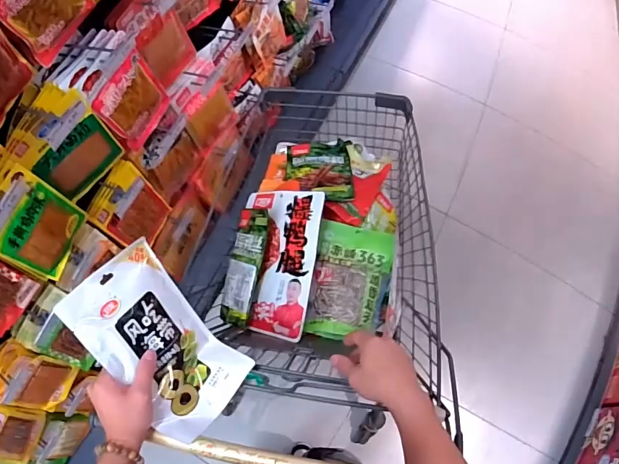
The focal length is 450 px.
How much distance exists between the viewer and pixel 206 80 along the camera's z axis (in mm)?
1089

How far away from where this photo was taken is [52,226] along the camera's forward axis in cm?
81.6

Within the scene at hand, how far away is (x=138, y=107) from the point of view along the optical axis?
93.2 centimetres

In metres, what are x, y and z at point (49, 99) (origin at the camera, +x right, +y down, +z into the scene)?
(-0.490, -0.278, 0.740)

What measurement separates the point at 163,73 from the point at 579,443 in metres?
1.766

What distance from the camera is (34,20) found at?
0.646 metres

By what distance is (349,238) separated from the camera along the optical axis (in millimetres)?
999

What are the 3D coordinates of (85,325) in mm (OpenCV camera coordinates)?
(-270, 113, 483)

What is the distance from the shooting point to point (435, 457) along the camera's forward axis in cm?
44.6

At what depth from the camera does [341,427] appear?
4.518ft

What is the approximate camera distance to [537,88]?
6.328 ft

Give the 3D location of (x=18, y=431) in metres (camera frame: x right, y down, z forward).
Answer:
(-0.760, 0.536, 0.915)

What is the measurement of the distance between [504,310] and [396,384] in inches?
42.83

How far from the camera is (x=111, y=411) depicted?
464mm
